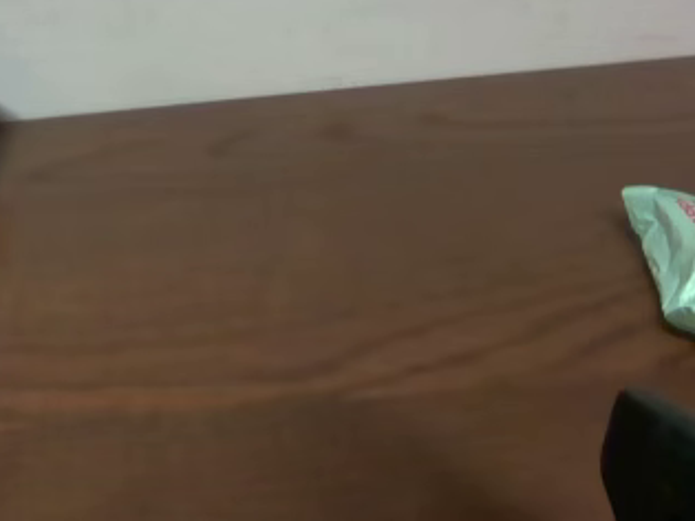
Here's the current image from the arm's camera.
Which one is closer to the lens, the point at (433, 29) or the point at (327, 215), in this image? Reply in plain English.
Between the point at (433, 29) and the point at (327, 215), the one closer to the camera is the point at (327, 215).
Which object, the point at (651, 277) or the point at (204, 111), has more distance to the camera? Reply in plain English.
Between the point at (651, 277) and the point at (204, 111), the more distant from the lens is the point at (204, 111).
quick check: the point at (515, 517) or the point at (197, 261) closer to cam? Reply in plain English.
Of the point at (197, 261) and the point at (515, 517), the one nearer the lens is the point at (515, 517).
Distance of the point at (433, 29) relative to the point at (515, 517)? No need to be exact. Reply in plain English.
The distance of the point at (515, 517) from the point at (433, 29) is about 415mm.
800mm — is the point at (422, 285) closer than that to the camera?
Yes
